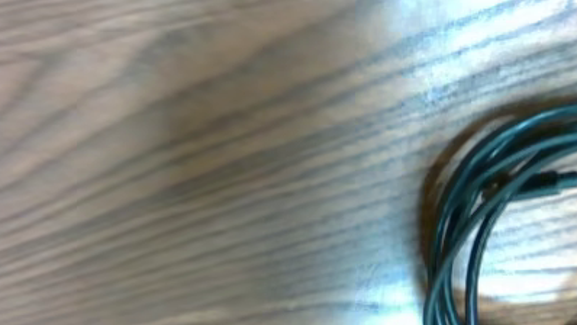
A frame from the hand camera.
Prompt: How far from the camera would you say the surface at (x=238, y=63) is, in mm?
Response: 184

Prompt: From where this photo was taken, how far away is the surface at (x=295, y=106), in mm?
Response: 186

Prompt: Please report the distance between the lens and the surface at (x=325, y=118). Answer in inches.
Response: 7.3

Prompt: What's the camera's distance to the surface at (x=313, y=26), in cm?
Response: 17.6

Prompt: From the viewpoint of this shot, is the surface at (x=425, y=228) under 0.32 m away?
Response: yes

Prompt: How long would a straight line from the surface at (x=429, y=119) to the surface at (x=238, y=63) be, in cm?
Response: 7.5

